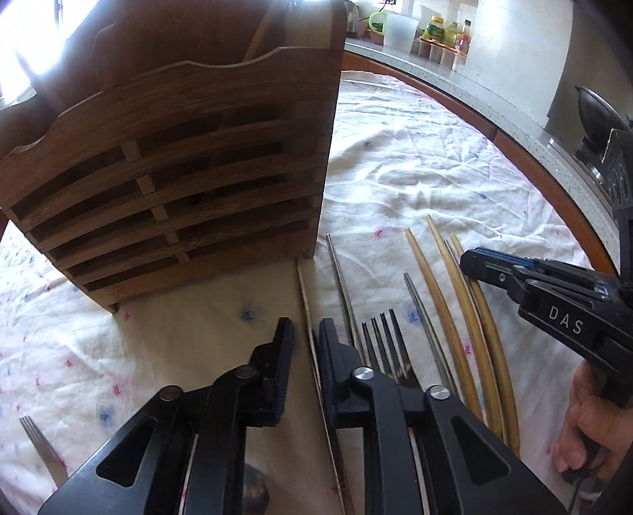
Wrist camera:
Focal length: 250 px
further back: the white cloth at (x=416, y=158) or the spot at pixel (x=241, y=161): white cloth at (x=416, y=158)
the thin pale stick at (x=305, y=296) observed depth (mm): 136
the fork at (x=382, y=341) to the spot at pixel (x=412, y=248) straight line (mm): 70
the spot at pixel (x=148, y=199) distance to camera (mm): 77
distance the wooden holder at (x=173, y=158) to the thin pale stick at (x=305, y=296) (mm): 96
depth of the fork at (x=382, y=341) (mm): 125
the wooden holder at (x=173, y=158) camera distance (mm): 70
